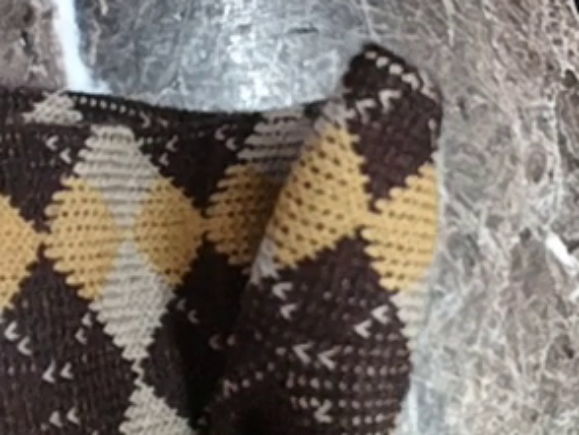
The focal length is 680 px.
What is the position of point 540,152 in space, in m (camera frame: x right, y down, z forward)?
(0.052, -0.013, 0.134)

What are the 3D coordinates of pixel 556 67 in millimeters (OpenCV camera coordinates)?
(58, -32, 138)

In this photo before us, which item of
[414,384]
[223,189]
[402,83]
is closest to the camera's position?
[402,83]

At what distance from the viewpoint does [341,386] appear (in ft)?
0.264

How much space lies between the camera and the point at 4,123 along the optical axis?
87mm

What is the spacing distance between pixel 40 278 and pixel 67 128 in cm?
2.1

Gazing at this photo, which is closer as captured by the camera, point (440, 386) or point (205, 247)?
point (205, 247)

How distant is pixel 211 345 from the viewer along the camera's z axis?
0.313 ft

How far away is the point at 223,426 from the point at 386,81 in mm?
50

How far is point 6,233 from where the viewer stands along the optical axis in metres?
0.083

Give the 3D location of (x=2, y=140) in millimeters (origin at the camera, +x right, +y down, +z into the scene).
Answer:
(-39, -10, 85)

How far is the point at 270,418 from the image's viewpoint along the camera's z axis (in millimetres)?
83

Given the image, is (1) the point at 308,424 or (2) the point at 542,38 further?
(2) the point at 542,38

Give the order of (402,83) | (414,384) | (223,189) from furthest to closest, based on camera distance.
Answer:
(414,384) > (223,189) > (402,83)

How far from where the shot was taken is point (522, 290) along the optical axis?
12.8 cm

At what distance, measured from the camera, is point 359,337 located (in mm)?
81

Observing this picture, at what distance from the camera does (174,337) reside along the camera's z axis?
0.306 feet

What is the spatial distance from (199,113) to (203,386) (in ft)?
0.134

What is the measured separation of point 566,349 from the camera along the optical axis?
0.130 meters

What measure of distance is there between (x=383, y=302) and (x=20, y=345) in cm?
4.6

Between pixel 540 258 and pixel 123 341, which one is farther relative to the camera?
pixel 540 258

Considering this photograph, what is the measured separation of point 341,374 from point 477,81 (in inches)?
2.93
